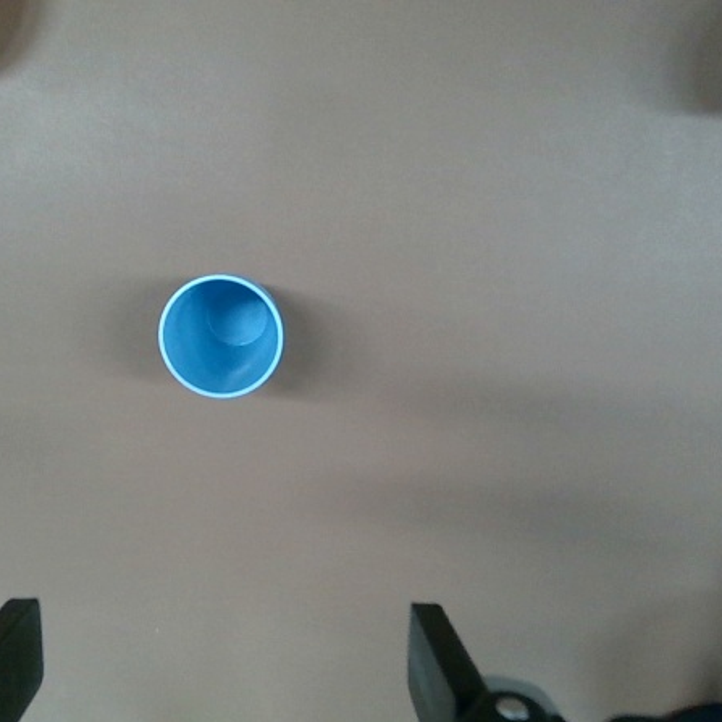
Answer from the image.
Right or left: which way to slide the gripper toward the cup at (220, 335)? Tell me briefly. Answer: Left, no doubt.
How far ahead, along the approach direction, is the cup at (220, 335) from the gripper fingers? Tell me briefly. Answer: Looks like 34.1 centimeters.
